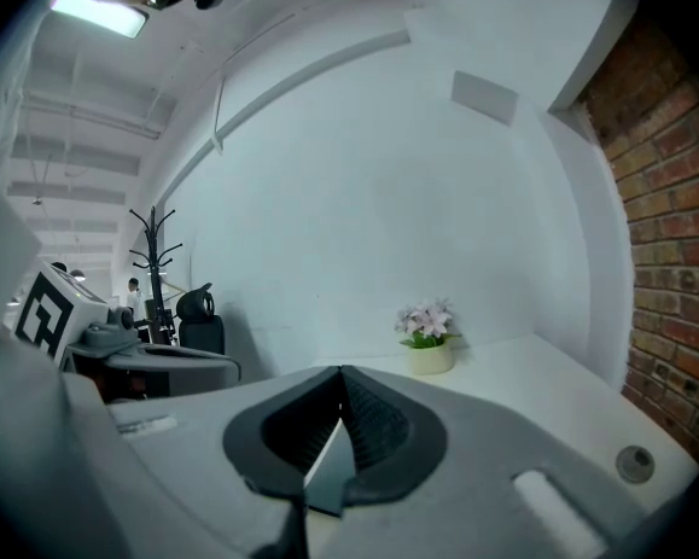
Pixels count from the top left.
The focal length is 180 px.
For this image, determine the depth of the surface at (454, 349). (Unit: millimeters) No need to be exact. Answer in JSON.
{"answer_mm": 550}
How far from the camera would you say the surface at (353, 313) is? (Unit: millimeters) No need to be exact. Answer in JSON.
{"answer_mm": 665}
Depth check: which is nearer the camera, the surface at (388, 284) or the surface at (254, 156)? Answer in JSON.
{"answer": "surface at (388, 284)"}
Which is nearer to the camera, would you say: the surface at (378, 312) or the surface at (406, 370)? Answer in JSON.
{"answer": "surface at (406, 370)"}
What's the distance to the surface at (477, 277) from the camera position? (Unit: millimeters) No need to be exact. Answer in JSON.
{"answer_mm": 514}
